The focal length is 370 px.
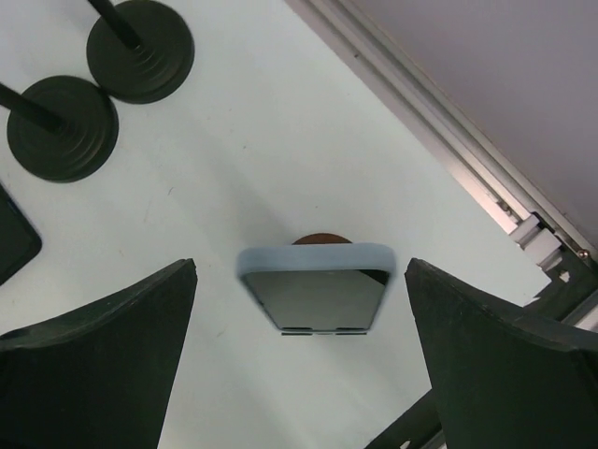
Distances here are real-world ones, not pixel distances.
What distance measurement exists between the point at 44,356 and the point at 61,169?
0.367 m

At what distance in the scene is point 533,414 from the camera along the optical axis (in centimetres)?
6.9

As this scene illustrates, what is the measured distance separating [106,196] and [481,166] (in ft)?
1.256

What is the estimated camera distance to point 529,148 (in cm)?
34.8

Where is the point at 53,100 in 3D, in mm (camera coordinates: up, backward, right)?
(128, -367, -253)

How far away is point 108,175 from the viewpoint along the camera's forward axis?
0.372 m

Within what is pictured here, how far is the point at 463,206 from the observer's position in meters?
0.350

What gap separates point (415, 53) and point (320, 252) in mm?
303

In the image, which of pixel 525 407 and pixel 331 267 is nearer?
pixel 525 407

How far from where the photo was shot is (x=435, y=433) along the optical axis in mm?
336

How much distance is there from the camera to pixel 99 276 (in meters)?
0.360

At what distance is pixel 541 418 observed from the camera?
0.221 feet

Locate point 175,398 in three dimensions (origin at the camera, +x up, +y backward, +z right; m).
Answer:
(-0.161, -0.342, -0.121)

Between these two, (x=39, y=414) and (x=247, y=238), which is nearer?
(x=39, y=414)

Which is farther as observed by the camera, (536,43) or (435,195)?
(435,195)

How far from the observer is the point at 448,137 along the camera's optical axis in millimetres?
374

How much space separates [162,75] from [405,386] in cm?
38.4
